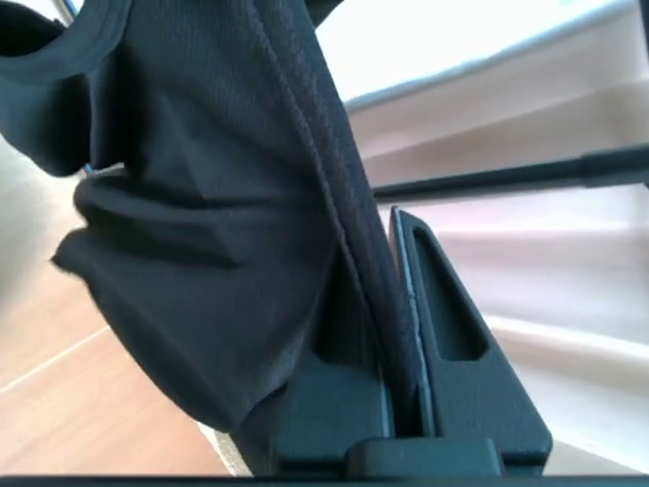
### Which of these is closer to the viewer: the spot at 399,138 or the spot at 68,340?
The spot at 399,138.

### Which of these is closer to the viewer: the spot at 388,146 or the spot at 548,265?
The spot at 548,265.

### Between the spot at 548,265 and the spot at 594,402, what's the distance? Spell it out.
Two hundred twenty-seven millimetres.

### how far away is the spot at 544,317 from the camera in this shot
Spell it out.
Six hundred fifteen millimetres.

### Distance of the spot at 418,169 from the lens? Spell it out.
Six hundred fifty-three millimetres.

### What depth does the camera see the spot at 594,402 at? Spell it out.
Six hundred ten millimetres.

